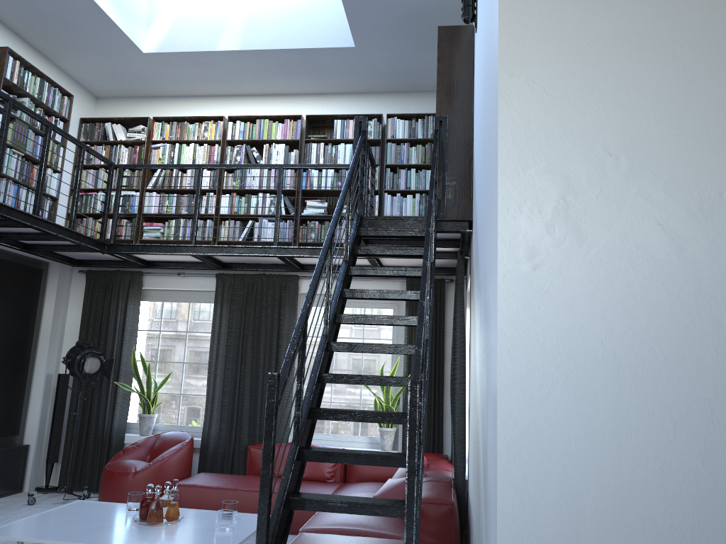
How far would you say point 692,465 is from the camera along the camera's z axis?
183 centimetres

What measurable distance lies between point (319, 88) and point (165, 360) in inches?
139

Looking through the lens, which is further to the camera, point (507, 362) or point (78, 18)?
point (78, 18)

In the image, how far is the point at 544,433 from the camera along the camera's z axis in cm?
190

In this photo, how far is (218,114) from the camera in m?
7.42

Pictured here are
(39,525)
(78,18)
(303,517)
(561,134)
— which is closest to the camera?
(561,134)

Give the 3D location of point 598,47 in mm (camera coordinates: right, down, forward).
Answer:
(797, -676, 2131)

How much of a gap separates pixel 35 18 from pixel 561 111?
5.66 meters

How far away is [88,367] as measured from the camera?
6235mm

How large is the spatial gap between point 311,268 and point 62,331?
2932 mm

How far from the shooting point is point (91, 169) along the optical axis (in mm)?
7210

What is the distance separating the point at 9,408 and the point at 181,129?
3.44 m

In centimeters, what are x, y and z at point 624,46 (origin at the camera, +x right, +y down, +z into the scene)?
(88, -68, 212)

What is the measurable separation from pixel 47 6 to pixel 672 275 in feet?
19.3

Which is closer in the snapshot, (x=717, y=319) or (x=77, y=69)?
(x=717, y=319)

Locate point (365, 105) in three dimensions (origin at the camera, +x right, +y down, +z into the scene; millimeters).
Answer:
(28, -1623, 7194)

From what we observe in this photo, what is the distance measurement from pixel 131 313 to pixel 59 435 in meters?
1.47

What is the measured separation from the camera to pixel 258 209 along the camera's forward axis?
6.83m

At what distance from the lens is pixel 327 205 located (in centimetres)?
676

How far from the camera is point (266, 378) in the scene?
6.62 meters

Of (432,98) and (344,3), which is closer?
(344,3)

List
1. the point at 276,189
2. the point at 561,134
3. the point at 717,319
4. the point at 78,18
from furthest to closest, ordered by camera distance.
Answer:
the point at 276,189
the point at 78,18
the point at 561,134
the point at 717,319

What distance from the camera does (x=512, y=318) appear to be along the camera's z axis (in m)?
1.99
